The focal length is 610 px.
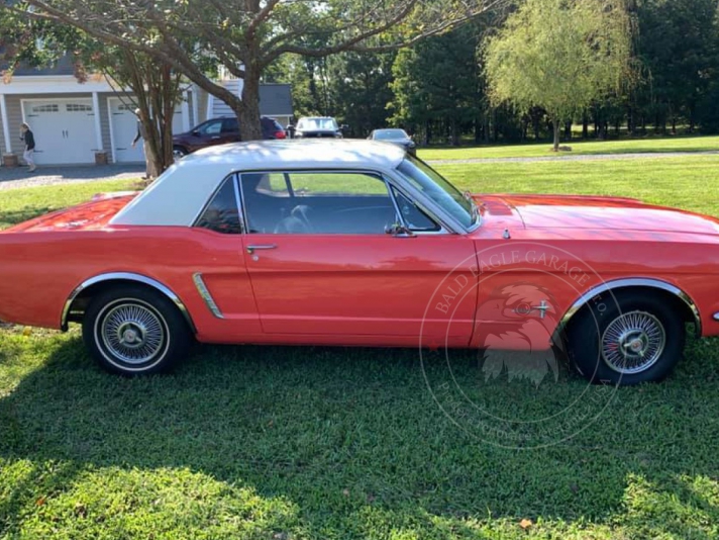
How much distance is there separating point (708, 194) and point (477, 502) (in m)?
9.81

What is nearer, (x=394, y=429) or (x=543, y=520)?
(x=543, y=520)

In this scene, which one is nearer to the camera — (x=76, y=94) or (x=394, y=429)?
(x=394, y=429)

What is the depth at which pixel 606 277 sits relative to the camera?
3678 mm

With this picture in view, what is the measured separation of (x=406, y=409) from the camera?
3.71 m

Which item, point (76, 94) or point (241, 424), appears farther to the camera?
point (76, 94)

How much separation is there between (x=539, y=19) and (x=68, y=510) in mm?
29204

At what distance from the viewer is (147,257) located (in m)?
4.00

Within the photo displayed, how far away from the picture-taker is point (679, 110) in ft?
157

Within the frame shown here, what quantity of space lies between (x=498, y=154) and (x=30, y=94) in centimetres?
1928

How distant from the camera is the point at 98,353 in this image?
164 inches

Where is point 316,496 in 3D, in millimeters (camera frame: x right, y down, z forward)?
(-205, 1077, 2960)

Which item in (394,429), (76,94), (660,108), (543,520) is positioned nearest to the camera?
(543,520)

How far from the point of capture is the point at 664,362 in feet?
12.6

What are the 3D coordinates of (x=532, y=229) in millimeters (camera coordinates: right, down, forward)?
(1109, -262, 3935)

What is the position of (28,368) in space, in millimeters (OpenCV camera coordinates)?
(-2365, 703, 4404)

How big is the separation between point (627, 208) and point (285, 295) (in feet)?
8.41

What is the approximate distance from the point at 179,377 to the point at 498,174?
13.6 meters

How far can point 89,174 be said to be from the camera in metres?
19.4

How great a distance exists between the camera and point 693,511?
2.80 metres

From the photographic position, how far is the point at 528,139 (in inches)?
1998

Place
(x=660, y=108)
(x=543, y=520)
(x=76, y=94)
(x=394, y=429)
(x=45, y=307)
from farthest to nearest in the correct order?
(x=660, y=108)
(x=76, y=94)
(x=45, y=307)
(x=394, y=429)
(x=543, y=520)

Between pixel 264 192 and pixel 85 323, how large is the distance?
4.91ft
